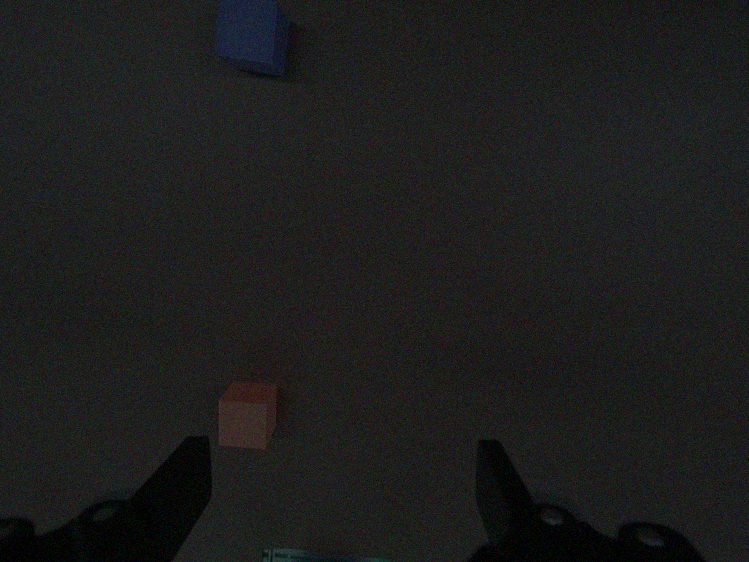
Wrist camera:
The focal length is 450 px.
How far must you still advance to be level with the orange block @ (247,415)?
Around 384 mm to go.
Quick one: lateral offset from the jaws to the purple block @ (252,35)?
Estimate: 114 mm left.
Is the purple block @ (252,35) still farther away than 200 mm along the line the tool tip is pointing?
yep
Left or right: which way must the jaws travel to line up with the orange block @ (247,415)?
Left, no doubt.
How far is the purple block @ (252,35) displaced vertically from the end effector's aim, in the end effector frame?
Jog 276 mm up.
